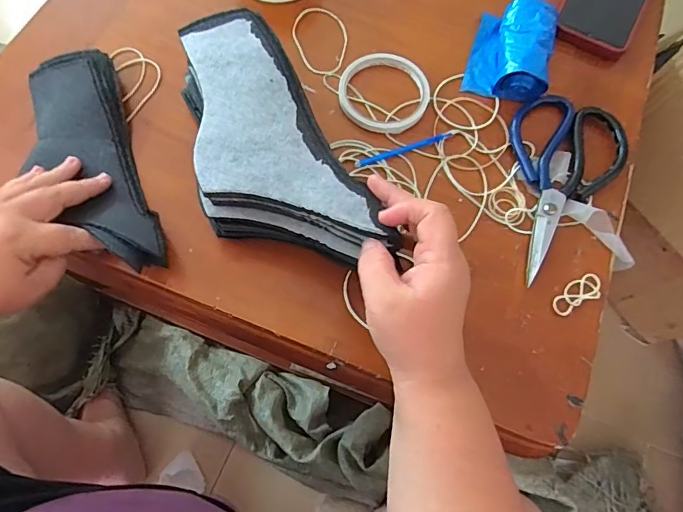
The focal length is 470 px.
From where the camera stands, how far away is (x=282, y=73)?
1.213ft

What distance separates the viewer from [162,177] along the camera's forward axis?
0.422 meters

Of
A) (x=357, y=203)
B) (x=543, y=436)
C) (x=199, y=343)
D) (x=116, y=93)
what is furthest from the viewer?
(x=199, y=343)

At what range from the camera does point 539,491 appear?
604 mm

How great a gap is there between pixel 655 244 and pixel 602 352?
26.1 cm

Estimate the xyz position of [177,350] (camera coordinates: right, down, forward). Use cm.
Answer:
(-24.1, 13.8, 68.6)

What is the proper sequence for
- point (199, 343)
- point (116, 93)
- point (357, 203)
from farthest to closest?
point (199, 343) → point (116, 93) → point (357, 203)

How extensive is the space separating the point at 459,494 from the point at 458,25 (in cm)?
44.9

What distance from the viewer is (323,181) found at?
342 millimetres

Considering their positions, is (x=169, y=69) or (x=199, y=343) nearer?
(x=169, y=69)

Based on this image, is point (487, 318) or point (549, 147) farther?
point (549, 147)

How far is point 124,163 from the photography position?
16.37 inches

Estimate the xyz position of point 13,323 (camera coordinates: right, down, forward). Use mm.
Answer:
(-415, 85, 583)

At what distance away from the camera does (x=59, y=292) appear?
2.202 feet

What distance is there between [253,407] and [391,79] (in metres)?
0.459

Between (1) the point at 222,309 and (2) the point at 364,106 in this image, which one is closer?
(1) the point at 222,309

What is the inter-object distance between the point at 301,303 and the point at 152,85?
0.864ft

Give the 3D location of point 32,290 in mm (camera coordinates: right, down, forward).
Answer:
(-230, 25, 343)

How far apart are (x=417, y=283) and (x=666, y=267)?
56.4 cm

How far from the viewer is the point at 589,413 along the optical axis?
84.4 centimetres

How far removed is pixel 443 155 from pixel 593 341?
206mm

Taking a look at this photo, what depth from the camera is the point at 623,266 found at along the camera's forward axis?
0.424 metres

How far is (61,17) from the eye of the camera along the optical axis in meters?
0.466
